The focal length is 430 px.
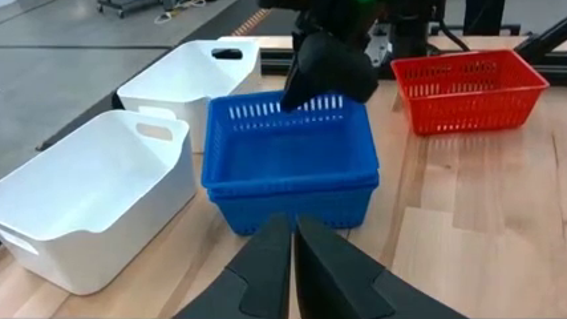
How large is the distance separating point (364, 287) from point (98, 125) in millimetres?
480

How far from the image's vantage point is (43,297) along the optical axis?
38.5 centimetres

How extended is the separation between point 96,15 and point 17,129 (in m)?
2.35

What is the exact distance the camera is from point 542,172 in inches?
17.87

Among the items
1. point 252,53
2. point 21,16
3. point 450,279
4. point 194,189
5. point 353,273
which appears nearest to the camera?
point 353,273

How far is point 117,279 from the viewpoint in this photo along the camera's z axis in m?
0.40

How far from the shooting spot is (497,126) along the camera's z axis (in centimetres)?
51.7

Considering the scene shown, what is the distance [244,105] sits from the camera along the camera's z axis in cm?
44.8

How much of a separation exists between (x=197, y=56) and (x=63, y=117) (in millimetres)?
2290

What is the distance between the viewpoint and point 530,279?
350 mm

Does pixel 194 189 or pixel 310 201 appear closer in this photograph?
pixel 310 201

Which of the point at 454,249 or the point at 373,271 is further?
the point at 454,249

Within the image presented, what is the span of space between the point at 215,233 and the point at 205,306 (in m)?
0.38

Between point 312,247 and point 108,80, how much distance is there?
3.21m

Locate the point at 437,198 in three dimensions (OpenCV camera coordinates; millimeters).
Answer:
(151, 39, 438)

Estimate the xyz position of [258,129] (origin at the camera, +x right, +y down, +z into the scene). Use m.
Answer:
(-0.028, -0.032, 0.463)

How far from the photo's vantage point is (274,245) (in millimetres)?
85

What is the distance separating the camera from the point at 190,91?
0.68m

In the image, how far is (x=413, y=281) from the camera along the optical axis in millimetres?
361

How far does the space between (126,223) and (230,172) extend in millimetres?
112

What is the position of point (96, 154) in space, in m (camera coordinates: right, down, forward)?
(-0.219, -0.006, 0.487)

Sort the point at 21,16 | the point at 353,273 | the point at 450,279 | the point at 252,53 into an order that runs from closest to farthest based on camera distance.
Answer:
the point at 353,273, the point at 450,279, the point at 252,53, the point at 21,16

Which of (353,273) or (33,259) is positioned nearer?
(353,273)
